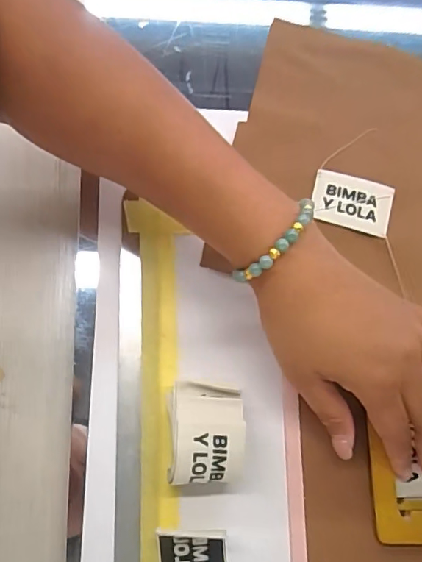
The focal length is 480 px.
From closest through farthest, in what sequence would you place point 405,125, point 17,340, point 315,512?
point 315,512 < point 17,340 < point 405,125

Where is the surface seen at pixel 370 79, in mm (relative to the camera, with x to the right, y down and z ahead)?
(123, -154, 411)

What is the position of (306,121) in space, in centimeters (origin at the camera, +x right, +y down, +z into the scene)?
(7.1, -11.8, 39.1)

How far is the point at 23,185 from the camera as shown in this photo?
1.211 feet

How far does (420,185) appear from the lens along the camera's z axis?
0.386m

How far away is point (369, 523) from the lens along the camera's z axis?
296 millimetres

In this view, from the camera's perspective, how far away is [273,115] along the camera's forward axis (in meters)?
0.388

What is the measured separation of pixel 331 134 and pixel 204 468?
26.7 cm

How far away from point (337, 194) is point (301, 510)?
0.224m

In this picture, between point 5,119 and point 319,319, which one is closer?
point 319,319

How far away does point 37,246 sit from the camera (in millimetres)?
360

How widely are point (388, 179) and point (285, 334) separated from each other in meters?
0.176

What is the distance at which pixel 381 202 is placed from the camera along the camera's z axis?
0.372m

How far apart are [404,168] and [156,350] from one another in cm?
23.4

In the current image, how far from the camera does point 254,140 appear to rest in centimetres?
38.2

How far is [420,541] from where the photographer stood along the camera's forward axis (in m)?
0.295

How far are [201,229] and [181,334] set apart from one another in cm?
7.8

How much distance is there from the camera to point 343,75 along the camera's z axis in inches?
16.14

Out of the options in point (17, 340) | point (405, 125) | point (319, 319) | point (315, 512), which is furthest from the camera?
point (405, 125)

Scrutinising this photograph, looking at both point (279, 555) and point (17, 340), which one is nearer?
point (279, 555)

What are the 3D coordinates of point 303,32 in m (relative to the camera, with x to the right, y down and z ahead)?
(0.071, -0.194, 0.417)

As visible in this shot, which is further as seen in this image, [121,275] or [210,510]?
[121,275]

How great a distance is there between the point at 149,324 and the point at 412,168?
232mm
